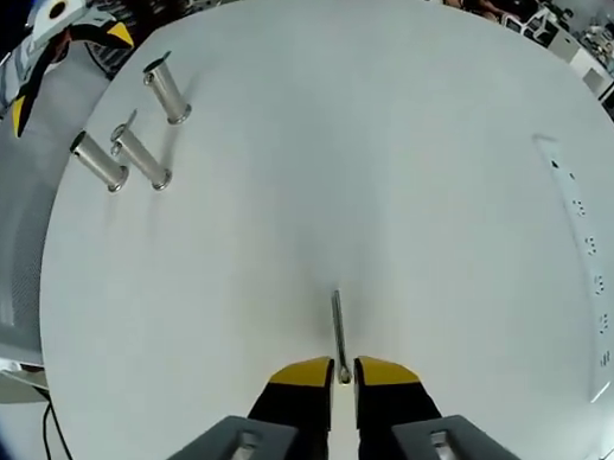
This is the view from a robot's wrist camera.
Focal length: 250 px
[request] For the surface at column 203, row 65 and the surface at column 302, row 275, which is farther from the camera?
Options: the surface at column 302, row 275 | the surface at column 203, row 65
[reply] the surface at column 203, row 65
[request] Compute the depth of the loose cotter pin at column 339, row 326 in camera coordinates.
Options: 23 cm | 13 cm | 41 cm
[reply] 13 cm
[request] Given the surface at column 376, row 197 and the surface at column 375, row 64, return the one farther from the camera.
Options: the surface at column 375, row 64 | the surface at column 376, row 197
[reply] the surface at column 375, row 64
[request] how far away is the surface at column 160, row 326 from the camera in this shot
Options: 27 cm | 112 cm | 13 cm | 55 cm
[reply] 13 cm
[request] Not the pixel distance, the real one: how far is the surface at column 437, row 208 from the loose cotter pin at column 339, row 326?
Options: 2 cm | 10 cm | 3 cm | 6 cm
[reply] 10 cm
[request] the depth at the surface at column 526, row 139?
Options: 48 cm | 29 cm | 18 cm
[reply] 18 cm
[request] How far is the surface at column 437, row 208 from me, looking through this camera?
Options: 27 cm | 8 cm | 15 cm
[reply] 15 cm
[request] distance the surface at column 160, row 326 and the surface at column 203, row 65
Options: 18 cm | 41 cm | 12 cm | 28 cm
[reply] 28 cm
